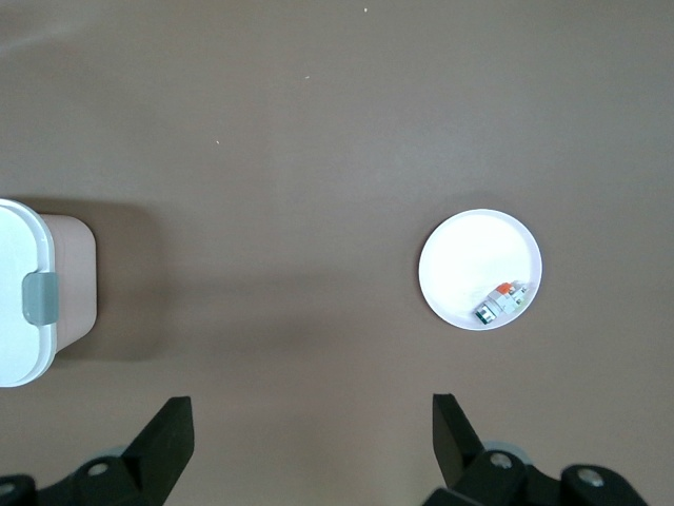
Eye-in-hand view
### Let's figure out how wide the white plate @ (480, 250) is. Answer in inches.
7.2 in

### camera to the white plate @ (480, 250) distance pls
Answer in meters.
0.622 m

